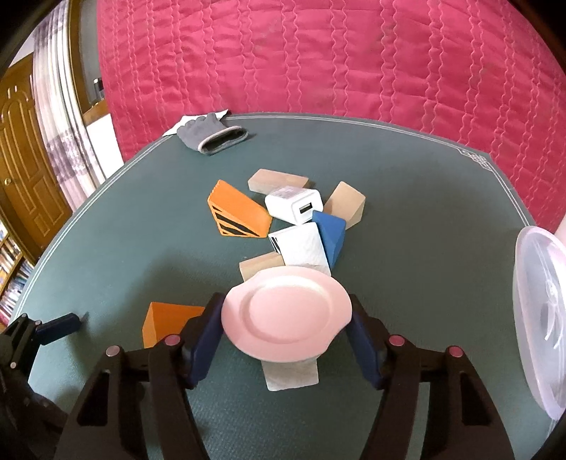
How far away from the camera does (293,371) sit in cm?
10.3

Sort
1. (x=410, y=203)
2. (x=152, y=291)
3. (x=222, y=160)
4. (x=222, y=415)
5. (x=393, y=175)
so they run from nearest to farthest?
(x=222, y=415), (x=152, y=291), (x=410, y=203), (x=393, y=175), (x=222, y=160)

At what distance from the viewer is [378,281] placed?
0.149 m

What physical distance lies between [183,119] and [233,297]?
561 mm

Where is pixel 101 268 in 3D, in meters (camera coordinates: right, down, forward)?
(-0.197, 0.031, 0.174)

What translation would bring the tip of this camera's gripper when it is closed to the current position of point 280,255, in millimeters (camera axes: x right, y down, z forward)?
(-3, -26, 19)

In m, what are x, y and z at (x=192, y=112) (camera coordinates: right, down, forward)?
(-0.247, -0.346, 0.484)

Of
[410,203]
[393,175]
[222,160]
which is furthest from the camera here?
[222,160]

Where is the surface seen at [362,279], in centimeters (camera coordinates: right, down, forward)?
(5.8, 2.9, 15.2)

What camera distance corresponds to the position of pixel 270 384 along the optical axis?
0.346 ft

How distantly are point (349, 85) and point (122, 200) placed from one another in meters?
0.469

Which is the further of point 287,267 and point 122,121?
point 122,121

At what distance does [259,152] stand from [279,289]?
0.799ft

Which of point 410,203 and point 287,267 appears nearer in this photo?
point 287,267

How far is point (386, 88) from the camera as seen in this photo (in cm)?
33.0

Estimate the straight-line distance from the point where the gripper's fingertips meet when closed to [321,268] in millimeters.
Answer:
38

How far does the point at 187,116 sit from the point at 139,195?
0.350 m

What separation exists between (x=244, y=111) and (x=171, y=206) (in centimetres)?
35.6

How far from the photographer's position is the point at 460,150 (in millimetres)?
304

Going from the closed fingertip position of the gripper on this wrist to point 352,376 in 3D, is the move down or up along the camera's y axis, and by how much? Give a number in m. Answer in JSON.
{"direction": "down", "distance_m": 0.045}

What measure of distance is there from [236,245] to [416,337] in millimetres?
159

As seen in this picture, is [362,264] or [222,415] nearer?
[222,415]

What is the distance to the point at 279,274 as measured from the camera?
12.0 centimetres

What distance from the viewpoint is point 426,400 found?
8.5 centimetres

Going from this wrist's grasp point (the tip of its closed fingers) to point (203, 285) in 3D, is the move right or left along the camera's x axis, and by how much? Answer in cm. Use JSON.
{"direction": "left", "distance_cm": 6.2}

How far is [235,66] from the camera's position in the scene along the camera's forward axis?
0.377 meters

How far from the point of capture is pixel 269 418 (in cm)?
9.4
